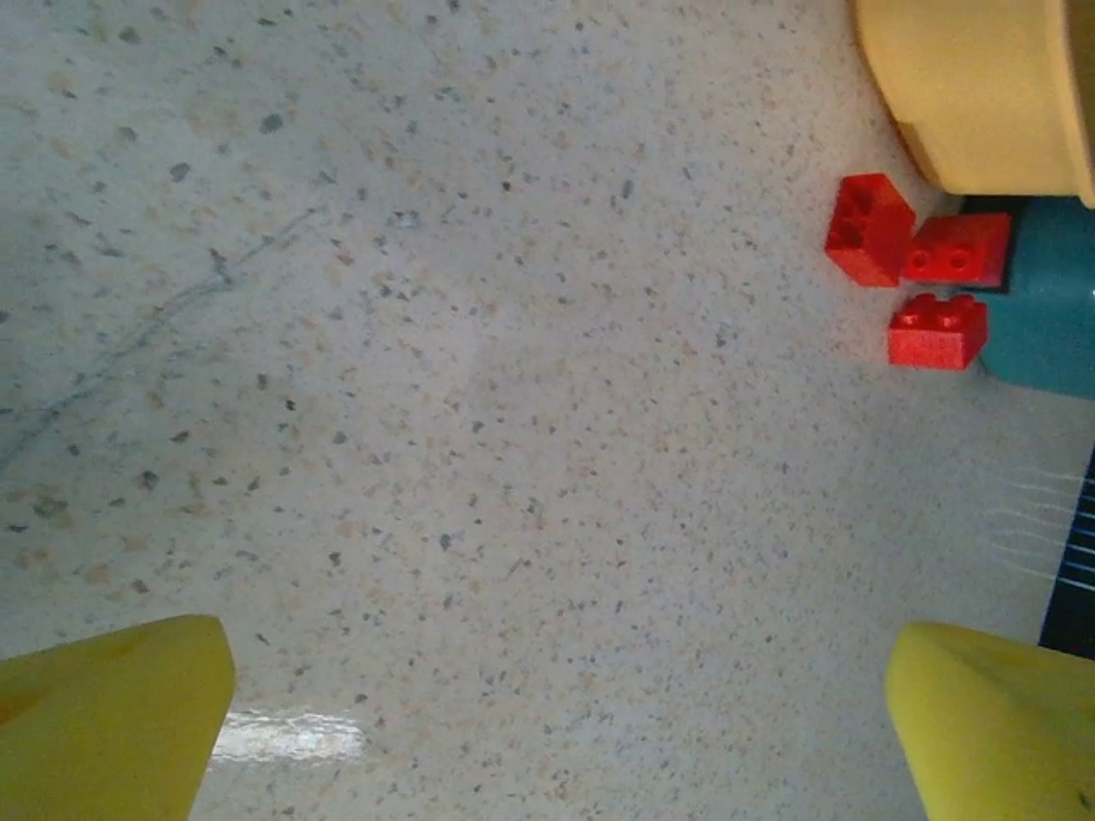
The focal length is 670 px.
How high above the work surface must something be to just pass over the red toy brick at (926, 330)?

Its top is 31 millimetres up.

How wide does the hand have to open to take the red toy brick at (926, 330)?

Roughly 41 millimetres.

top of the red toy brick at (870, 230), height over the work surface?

Its top is 16 millimetres up.

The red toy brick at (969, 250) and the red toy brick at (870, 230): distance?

My estimate is 74 millimetres.

